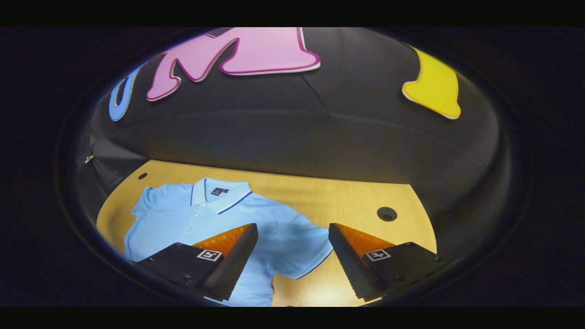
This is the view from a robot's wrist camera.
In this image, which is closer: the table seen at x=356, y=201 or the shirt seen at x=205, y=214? the shirt
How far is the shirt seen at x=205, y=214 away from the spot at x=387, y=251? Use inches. 13 inches
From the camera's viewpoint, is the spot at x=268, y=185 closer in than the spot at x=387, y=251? no
